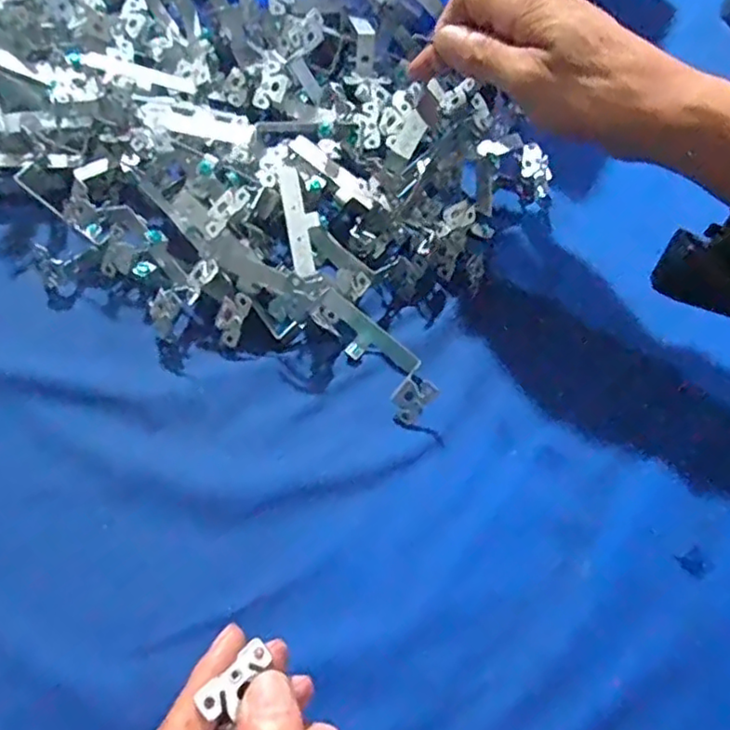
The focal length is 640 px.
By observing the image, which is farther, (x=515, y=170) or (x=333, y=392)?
(x=515, y=170)

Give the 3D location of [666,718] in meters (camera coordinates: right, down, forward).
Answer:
(0.142, 0.167, 0.300)

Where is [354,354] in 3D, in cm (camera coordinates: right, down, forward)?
(-0.6, -0.6, 38.3)

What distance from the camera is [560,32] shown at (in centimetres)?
29.2

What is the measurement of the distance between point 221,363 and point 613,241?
0.271 m

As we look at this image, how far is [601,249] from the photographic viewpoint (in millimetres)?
426

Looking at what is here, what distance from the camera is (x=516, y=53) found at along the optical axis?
12.12 inches

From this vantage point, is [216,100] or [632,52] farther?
[216,100]

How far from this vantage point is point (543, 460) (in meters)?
0.354

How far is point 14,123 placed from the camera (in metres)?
0.432

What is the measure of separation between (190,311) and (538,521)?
9.65 inches

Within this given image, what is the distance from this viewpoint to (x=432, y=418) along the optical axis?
14.35 inches

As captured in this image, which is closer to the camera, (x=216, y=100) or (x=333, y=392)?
(x=333, y=392)

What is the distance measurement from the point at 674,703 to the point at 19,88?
53.2 centimetres

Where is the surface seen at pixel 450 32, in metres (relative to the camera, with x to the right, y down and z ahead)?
(0.046, -0.178, 0.336)

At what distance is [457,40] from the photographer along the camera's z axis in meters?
0.334

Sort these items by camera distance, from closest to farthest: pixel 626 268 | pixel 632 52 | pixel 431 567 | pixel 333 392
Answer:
pixel 632 52
pixel 431 567
pixel 333 392
pixel 626 268

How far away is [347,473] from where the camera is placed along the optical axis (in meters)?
0.358

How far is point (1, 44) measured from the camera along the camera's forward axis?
432mm

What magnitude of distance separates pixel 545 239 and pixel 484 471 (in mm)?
177

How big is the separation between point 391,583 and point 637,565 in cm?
12.9

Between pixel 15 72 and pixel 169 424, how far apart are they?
0.889 feet

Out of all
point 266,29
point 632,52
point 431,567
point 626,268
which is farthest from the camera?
point 266,29
